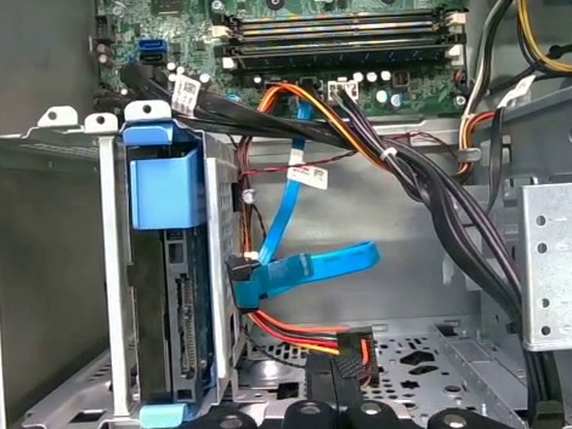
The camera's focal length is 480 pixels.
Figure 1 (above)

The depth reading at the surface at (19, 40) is 228 millimeters.
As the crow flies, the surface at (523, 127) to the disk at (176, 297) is 187 millimeters.
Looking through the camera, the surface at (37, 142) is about 200 millimeters away.
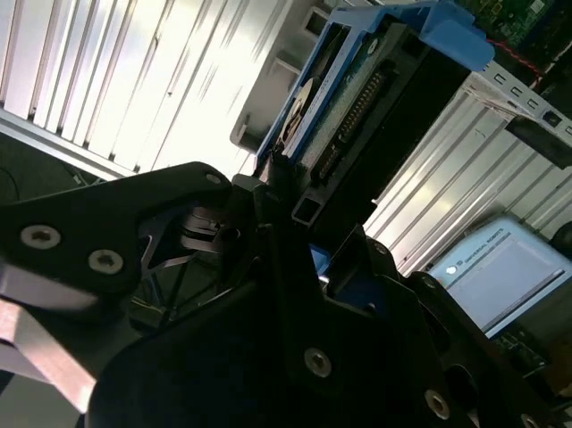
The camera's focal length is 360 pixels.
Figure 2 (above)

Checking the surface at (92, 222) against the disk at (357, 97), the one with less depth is the surface at (92, 222).
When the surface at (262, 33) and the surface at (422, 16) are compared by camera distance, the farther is the surface at (262, 33).
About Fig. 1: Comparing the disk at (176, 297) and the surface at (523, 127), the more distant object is the surface at (523, 127).
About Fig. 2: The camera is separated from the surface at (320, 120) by 143 millimeters.
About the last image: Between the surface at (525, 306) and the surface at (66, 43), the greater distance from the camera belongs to the surface at (525, 306).
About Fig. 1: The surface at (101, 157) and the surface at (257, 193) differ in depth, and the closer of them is the surface at (101, 157).
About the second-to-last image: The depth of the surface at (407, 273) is 335 millimeters.
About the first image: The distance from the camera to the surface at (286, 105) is 297 millimeters.
